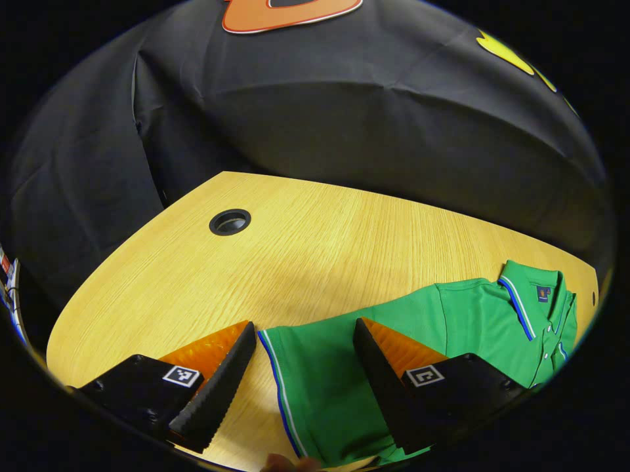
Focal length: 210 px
Q: How far back from the lens is the point at (438, 172)?
A: Approx. 23.3 cm
Q: need distance the point at (266, 383) to the point at (135, 286)
A: Approx. 16.0 cm
Q: Which of these two is further from the camera: the point at (385, 386), the point at (357, 374)?
A: The point at (357, 374)
Q: I want to know how far the point at (258, 280) is from the camera.
A: Approx. 16.3 cm
Q: Let me check the distance from the point at (357, 374) to the point at (438, 172).
A: Approx. 27.1 cm
Q: Let me know the depth of the point at (266, 383).
A: Approx. 9.9 cm
Q: please estimate depth for the point at (135, 286)
A: Approx. 14.3 cm
Q: How far away does the point at (289, 198) sit from the point where this was shot?
A: Approx. 26.8 cm
